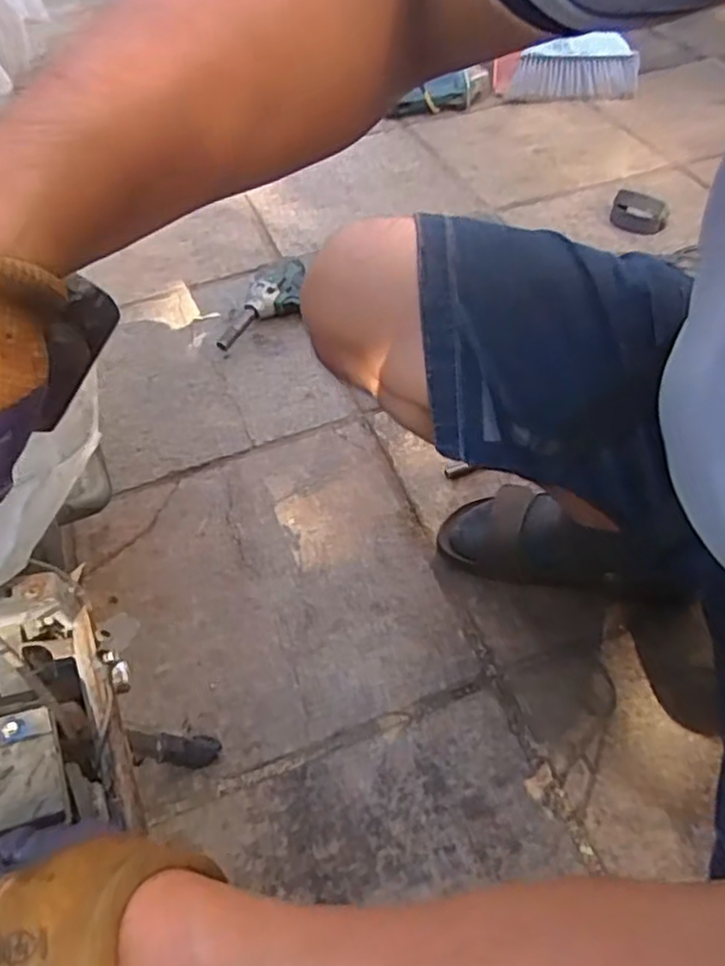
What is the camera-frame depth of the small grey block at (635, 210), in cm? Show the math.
Opposite edges: (611, 206), (667, 221)
True size across the view: about 10.3 cm
Size in the image = sqrt((667 - 611)^2 + (221 - 206)^2) = 58 px
Focal length: about 680 px
Distance from the camera = focal length * true size / size in the image = 680 * 10.3 / 58 = 120.8 cm
